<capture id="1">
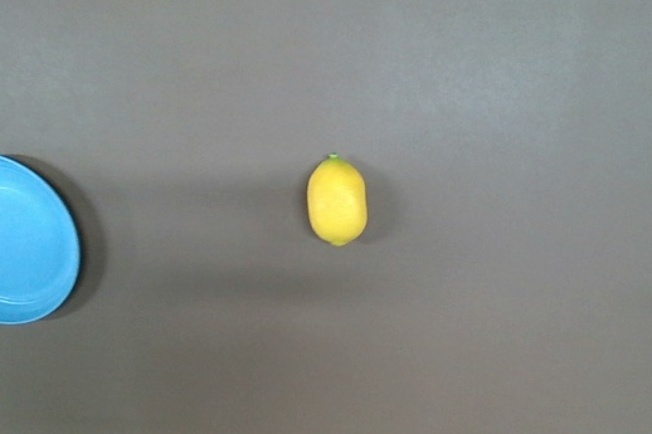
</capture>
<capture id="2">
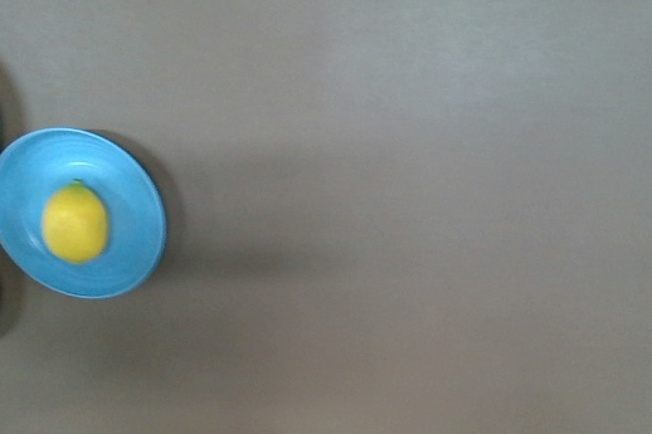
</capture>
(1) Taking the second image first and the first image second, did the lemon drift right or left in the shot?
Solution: Right.
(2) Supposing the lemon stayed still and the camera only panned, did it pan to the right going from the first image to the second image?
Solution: Yes.
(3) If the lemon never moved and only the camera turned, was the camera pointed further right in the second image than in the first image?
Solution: Yes.
